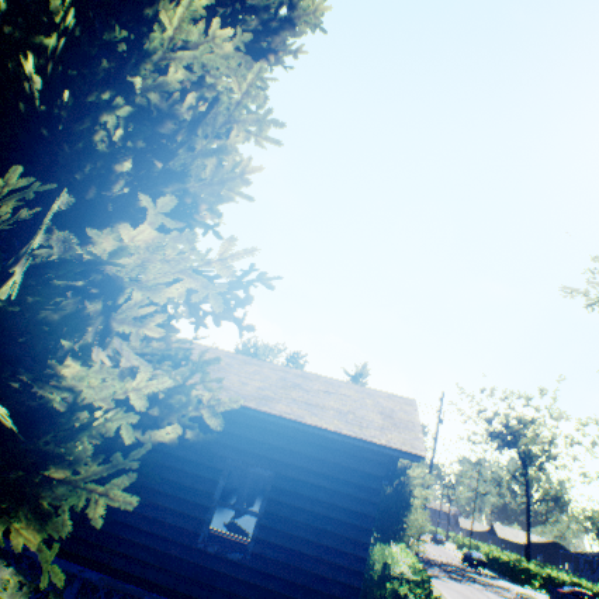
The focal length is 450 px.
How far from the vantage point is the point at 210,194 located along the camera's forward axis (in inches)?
345

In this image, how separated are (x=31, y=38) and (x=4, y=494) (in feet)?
20.4

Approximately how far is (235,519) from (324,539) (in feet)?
35.8

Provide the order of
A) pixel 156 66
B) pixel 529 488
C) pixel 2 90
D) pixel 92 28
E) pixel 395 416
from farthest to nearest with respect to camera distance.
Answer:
pixel 529 488
pixel 395 416
pixel 92 28
pixel 156 66
pixel 2 90

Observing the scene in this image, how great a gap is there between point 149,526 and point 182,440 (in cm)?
160

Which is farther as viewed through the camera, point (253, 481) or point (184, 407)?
point (253, 481)

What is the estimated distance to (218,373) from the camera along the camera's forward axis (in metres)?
11.2

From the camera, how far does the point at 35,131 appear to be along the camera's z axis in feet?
23.4

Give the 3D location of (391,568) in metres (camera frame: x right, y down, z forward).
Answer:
(2.68, 7.59, 13.15)

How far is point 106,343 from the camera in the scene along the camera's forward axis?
263 inches

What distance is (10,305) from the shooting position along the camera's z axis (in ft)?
20.2

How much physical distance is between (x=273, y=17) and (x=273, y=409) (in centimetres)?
957

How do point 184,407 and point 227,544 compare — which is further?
point 227,544

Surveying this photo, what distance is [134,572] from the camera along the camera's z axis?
29.5ft

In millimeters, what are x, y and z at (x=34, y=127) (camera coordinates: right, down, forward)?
(-4020, -2656, 7079)

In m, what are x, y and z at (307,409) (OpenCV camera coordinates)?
(0.20, 2.21, 9.31)

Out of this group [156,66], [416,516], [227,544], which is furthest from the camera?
[416,516]

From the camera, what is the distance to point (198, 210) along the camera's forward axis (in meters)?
9.06

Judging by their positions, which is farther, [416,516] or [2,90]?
[416,516]

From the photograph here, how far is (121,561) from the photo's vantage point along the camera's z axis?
9.09 metres

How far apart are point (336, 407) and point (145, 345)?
4.29m

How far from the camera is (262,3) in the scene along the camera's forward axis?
10.3 meters

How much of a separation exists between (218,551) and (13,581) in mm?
3831
